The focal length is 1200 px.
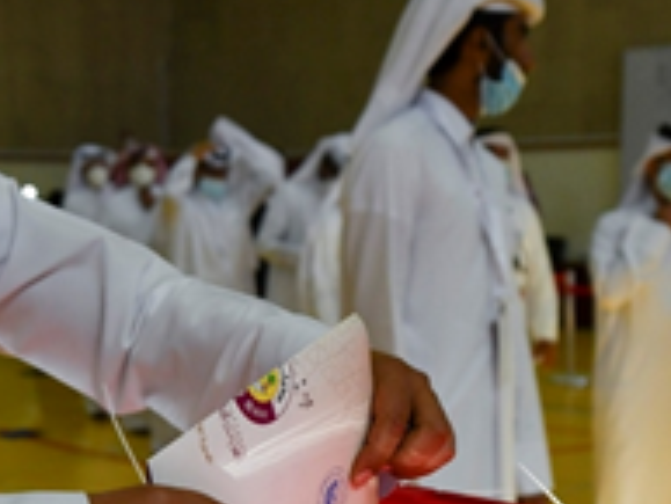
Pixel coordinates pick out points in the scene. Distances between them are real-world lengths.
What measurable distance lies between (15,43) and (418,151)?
1254cm

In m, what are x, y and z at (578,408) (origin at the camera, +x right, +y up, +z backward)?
(1.55, -1.01, -7.91)

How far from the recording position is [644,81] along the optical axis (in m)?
12.5

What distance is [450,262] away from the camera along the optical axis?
3.22 metres

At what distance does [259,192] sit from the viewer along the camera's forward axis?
334 inches

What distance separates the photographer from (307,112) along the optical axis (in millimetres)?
15172

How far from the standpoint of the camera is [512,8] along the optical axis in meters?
3.39

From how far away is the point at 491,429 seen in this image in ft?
10.7

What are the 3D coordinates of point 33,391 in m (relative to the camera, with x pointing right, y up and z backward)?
(-2.28, -1.05, -8.83)

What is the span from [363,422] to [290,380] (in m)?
0.14

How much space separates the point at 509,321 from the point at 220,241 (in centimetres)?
492

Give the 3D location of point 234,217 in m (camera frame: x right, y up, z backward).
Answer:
(-0.70, 0.24, -8.16)

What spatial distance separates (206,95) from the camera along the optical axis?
1624cm

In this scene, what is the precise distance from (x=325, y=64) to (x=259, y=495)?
14.4 meters

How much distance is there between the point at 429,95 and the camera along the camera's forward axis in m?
3.34

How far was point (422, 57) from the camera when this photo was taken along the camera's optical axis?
3.31 m
